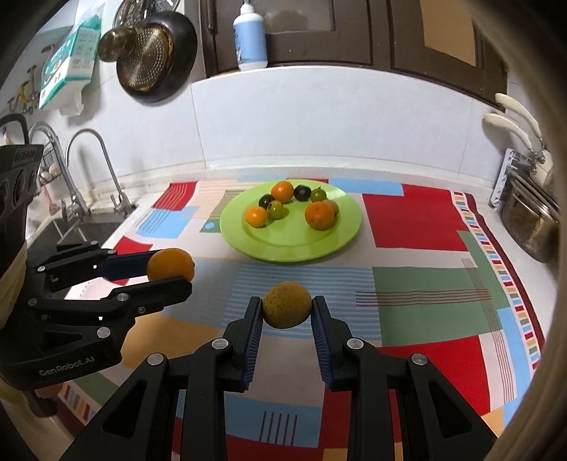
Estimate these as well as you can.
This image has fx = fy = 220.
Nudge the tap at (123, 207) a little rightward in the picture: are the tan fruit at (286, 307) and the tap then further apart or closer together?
Closer together.
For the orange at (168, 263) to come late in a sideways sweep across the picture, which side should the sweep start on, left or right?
Right.
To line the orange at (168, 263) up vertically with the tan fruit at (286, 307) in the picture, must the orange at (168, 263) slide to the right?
Yes.
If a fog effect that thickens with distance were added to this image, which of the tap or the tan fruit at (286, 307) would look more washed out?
The tap.
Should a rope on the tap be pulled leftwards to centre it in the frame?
No.
